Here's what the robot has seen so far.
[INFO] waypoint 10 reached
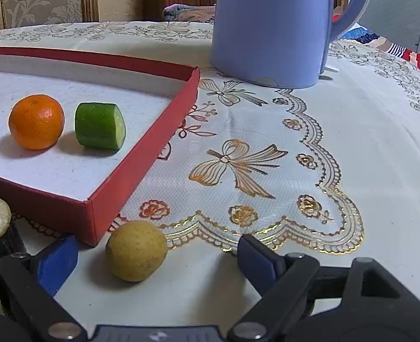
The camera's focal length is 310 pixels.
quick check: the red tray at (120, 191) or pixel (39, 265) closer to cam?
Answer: Pixel (39, 265).
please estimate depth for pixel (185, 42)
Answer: 46.4 cm.
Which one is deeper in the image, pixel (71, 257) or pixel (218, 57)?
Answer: Pixel (218, 57).
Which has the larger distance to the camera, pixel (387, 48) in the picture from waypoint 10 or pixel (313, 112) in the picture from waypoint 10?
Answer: Pixel (387, 48) in the picture from waypoint 10.
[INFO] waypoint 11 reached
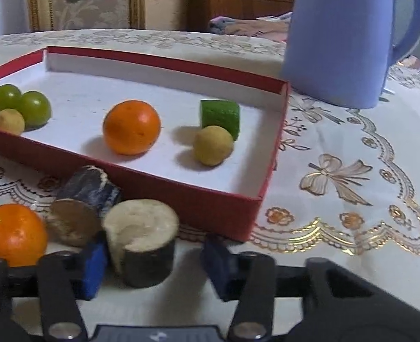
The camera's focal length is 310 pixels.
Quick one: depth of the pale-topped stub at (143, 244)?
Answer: 12.0 cm.
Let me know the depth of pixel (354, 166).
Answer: 25.5 cm.
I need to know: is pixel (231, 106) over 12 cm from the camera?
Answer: Yes.
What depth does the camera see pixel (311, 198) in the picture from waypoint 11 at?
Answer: 21.9 cm.
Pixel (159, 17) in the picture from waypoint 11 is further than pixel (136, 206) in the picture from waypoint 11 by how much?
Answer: 97.0 cm.
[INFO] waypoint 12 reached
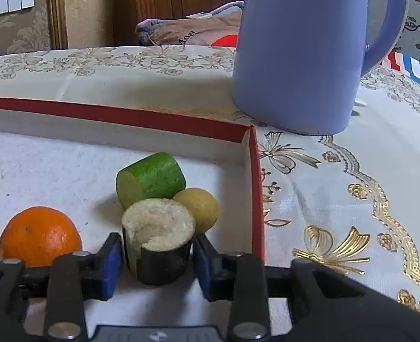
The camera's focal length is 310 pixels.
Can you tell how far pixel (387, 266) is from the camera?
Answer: 17.9 cm.
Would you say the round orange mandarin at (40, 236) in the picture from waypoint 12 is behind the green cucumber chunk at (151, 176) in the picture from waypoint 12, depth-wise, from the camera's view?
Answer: No.
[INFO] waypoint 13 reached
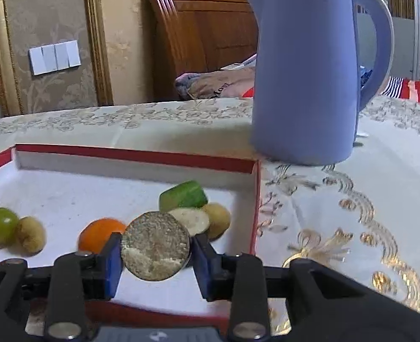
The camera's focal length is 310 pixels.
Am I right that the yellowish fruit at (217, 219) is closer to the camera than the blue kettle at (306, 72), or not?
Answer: Yes.
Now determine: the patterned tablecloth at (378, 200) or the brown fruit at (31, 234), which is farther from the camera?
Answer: The patterned tablecloth.
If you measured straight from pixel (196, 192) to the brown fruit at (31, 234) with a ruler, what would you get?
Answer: 14.3 cm.
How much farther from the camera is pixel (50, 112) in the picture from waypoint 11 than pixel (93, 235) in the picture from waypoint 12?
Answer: 8.0 cm.
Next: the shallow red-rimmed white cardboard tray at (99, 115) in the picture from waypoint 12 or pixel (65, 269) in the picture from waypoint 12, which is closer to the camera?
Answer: Pixel (65, 269) in the picture from waypoint 12.
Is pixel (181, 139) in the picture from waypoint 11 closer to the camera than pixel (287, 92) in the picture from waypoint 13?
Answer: Yes.
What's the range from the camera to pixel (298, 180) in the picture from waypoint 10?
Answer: 21.8 cm.
